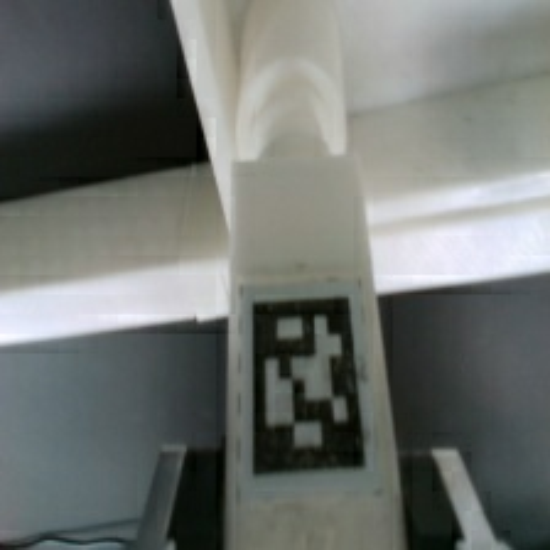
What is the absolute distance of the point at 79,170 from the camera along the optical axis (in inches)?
6.57

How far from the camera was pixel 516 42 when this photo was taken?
0.13 m

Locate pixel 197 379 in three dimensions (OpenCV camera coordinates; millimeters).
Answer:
(-52, 39, 248)

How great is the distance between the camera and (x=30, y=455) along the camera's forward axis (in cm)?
31.4

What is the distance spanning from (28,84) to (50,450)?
21.7cm

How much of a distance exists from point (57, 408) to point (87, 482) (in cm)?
8.0

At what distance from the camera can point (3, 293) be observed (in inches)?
6.22

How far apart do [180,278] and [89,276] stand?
36 millimetres

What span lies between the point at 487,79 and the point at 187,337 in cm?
16.6

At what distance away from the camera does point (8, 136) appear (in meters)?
0.16

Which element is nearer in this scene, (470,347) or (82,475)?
(470,347)

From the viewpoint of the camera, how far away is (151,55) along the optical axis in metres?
0.14

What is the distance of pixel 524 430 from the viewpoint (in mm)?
268

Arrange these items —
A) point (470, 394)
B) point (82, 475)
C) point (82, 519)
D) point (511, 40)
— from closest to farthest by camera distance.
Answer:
1. point (511, 40)
2. point (470, 394)
3. point (82, 475)
4. point (82, 519)

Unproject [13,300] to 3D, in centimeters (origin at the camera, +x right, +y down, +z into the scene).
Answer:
(-10.8, 0.7, 15.8)

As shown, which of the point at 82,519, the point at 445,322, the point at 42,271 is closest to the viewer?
the point at 42,271

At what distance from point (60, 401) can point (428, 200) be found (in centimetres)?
25.1

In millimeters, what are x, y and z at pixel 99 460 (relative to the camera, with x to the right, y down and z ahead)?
(-145, 86, 315)

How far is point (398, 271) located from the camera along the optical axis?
5.72 inches

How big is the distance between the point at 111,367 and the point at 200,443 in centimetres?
7.7

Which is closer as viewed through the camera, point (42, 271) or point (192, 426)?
point (42, 271)

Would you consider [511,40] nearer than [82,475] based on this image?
Yes

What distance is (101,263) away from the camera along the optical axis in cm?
15.4
